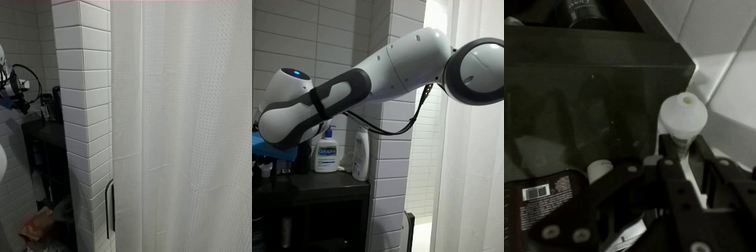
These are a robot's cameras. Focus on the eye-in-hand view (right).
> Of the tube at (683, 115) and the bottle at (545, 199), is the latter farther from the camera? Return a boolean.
True
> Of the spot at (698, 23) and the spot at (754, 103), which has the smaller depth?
spot at (754, 103)
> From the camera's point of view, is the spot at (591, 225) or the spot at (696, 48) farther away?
spot at (696, 48)
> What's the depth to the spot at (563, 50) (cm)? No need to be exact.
19
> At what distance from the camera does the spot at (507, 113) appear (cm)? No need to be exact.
20
